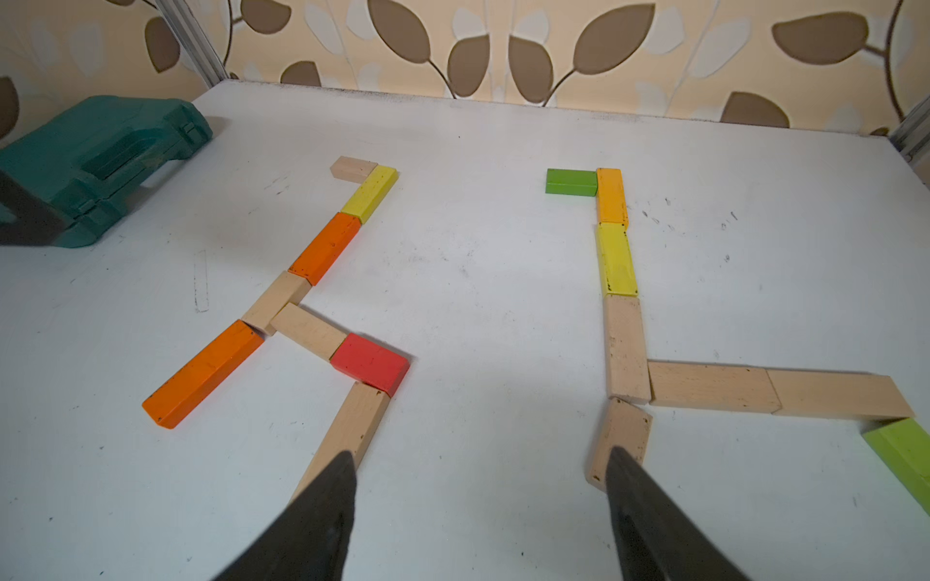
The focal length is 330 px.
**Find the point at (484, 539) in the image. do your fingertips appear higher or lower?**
higher

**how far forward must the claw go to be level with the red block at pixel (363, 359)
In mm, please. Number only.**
164

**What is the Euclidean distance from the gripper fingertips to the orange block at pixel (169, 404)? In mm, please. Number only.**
310

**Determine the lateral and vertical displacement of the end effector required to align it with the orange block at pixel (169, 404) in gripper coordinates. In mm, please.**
253 left, 116 down

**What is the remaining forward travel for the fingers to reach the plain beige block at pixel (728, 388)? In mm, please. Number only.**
136

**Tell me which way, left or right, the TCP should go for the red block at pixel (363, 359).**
left

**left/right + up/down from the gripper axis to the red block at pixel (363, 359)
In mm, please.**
95 left, 93 down

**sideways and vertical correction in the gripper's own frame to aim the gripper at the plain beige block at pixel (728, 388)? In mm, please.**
202 right, 95 down

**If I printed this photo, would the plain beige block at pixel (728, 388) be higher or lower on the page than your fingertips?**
higher

